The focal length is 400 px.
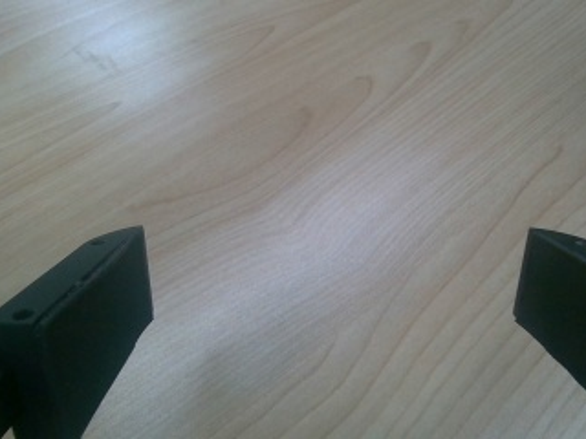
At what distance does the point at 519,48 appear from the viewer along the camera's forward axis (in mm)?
236

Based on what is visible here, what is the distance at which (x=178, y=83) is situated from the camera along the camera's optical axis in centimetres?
20.6

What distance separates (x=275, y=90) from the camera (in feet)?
0.680

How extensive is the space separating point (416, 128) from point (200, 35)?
0.428 feet

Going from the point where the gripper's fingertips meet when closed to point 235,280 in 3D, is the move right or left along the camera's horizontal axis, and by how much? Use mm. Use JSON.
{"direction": "left", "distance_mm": 34}

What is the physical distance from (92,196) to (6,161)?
0.045m

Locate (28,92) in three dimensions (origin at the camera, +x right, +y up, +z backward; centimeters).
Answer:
(-13.2, 6.3, -19.8)

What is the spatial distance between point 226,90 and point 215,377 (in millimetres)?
139

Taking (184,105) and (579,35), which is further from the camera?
(579,35)

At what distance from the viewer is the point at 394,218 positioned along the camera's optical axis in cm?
17.6

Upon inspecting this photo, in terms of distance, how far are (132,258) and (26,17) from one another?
0.713 ft

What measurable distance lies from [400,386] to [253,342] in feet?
0.183

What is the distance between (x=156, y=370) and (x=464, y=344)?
0.378 ft

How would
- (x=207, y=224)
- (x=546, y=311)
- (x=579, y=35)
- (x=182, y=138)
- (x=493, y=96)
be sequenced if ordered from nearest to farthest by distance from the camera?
(x=546, y=311) < (x=207, y=224) < (x=182, y=138) < (x=493, y=96) < (x=579, y=35)

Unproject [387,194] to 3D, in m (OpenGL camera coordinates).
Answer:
(0.043, 0.011, -0.181)

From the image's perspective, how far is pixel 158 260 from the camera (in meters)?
0.161

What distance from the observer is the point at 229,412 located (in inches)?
5.38

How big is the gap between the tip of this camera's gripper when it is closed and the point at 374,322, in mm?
56

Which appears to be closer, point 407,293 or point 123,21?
point 407,293

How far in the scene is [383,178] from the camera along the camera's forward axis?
186 millimetres

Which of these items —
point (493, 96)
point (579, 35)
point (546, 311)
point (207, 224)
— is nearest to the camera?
point (546, 311)

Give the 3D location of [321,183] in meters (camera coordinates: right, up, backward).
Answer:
(0.013, 0.016, -0.182)

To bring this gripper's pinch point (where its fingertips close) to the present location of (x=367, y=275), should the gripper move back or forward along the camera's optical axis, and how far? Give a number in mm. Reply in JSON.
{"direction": "forward", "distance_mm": 50}

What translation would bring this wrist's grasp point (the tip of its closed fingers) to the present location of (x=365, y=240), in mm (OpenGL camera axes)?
(20, -1, -57)

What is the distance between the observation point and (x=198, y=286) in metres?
0.157

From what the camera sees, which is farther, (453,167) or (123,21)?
(123,21)

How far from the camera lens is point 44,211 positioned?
0.552 ft
